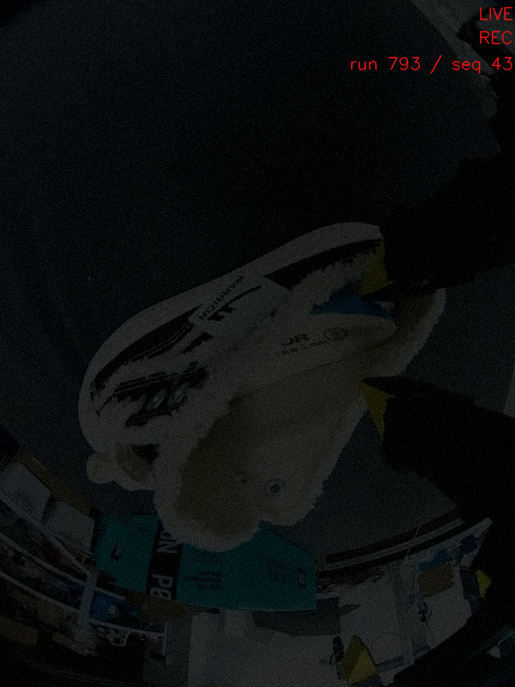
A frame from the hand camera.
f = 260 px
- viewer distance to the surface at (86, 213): 12.7 cm
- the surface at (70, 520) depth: 89.1 cm
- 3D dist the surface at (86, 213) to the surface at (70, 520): 158.3 cm
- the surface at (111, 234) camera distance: 13.5 cm
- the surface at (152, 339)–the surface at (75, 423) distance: 19.7 cm
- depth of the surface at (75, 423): 22.8 cm
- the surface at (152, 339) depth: 13.2 cm
